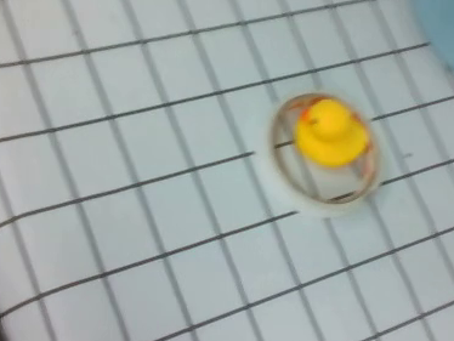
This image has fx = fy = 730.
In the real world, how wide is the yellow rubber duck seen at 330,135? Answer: approx. 4.8 centimetres
